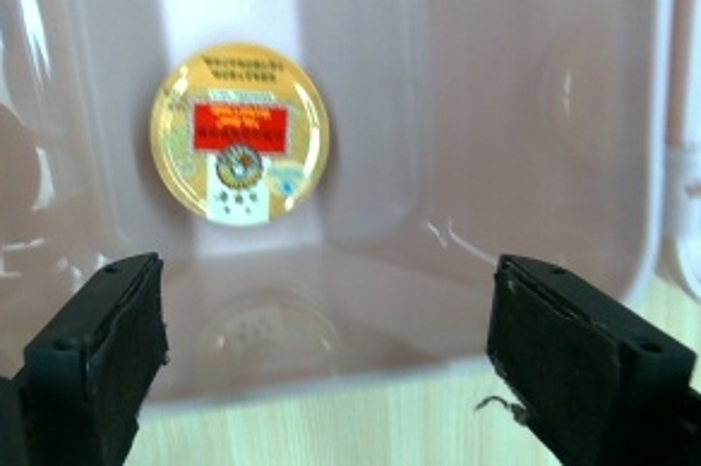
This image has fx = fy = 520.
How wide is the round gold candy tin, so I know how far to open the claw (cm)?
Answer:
For the round gold candy tin, the width is 6.8 cm.
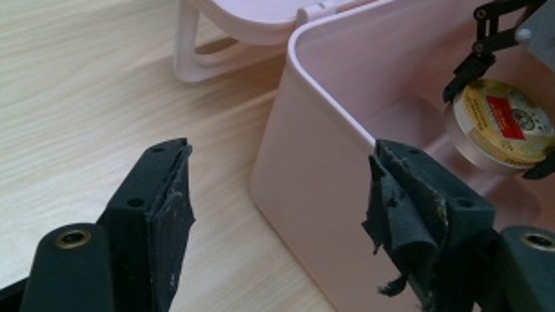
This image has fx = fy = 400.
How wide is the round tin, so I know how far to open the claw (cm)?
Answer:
For the round tin, the width is 6.5 cm.
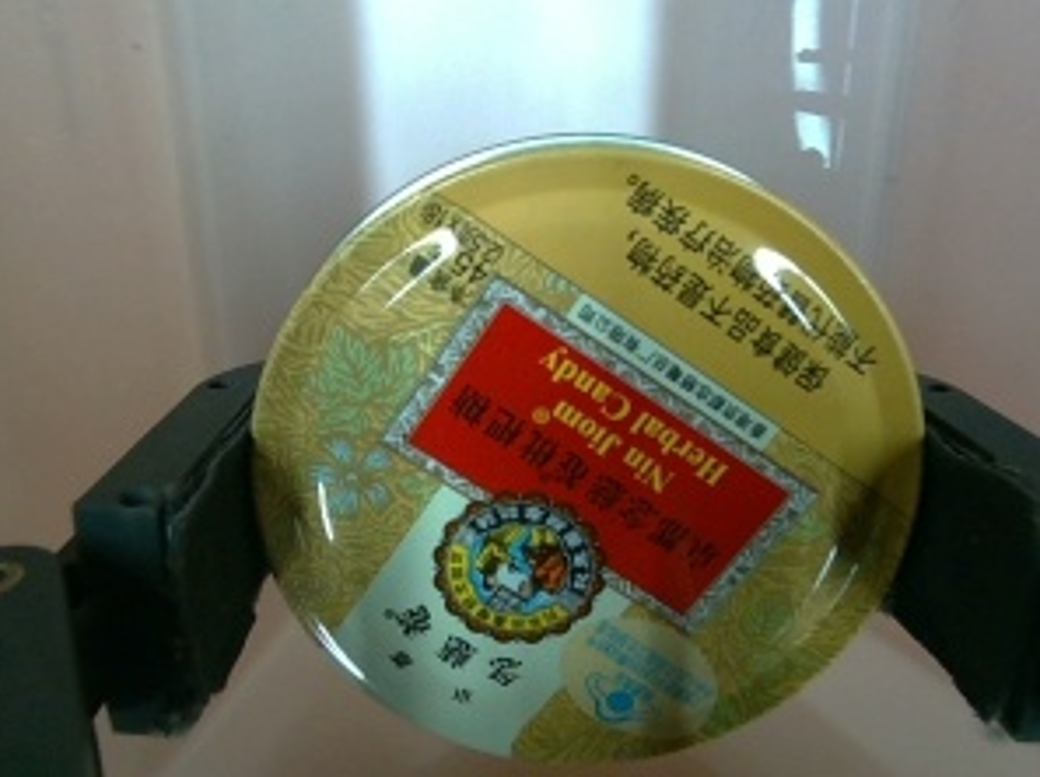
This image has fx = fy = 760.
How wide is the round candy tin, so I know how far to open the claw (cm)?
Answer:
For the round candy tin, the width is 6.2 cm.
